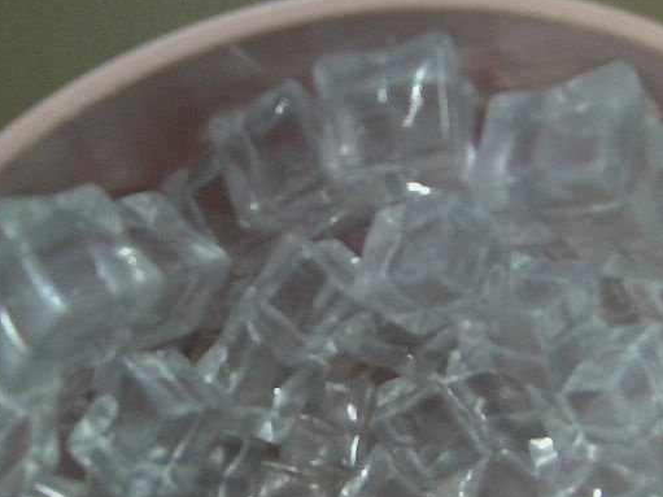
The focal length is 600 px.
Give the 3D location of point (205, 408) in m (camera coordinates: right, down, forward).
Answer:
(-0.026, 0.033, 0.124)

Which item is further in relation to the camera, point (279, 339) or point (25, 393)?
point (279, 339)

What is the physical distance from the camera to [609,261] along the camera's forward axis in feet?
0.39

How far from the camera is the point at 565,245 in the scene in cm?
11.8

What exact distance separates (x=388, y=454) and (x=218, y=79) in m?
0.09

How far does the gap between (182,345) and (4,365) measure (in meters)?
0.04

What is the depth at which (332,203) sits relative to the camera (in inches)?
4.49

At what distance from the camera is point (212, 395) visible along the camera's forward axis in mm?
125

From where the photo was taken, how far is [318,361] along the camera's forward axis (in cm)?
13.3

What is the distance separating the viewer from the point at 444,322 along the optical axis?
12.6cm

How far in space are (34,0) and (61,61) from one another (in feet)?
0.06

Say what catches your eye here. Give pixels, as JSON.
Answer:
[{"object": "clear ice cubes", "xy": [402, 275]}]

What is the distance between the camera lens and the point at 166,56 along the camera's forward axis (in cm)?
8.1

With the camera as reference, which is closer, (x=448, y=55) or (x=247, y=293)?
(x=448, y=55)

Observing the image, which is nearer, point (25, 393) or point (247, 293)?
point (25, 393)

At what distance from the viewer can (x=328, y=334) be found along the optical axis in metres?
0.13

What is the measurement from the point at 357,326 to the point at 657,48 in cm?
7.5

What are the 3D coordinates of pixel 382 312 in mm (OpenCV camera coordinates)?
(10, 13, 124)
